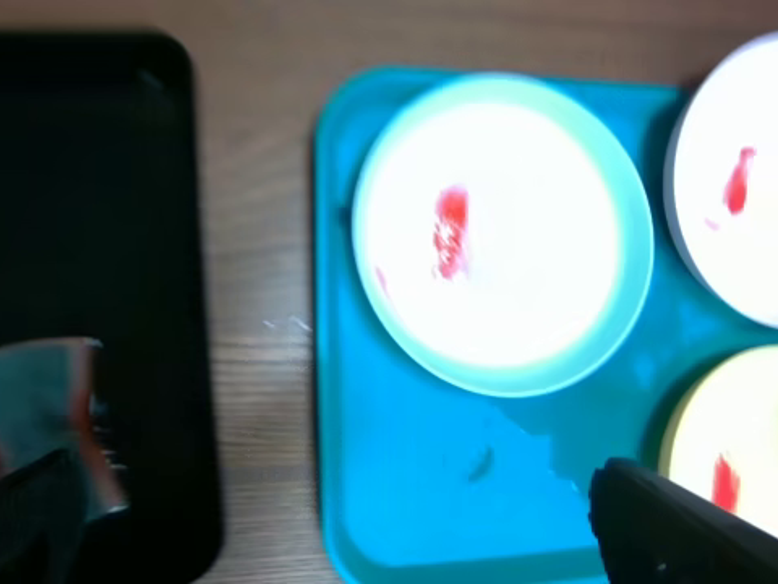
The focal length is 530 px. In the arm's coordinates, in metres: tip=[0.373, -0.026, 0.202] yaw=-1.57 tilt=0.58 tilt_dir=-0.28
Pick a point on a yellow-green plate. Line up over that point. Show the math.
Yellow-green plate: at (757, 451)
Going straight down, the gripper lands at: (274, 388)
Offset right in the picture ≈ 0.314 m
Offset up in the picture ≈ -0.044 m
Picture right, in the arm's axes = (cos(yaw), sin(yaw)) = (cos(-1.57), sin(-1.57)) = (0.001, -1.000)
Picture up, in the arm's axes = (-sin(yaw), cos(yaw)) = (1.000, 0.001)
Move = offset right × picture right + offset up × picture up = 0.314 × (0.001, -1.000) + (-0.044) × (1.000, 0.001) = (-0.044, -0.314) m
New position = tip + move = (0.373, -0.026) + (-0.044, -0.314) = (0.329, -0.340) m
Length of the move = √((-0.044)² + (-0.314)²) = 0.317 m
Lined up already (within 0.02 m)? 0.317 ≥ 0.02, so no
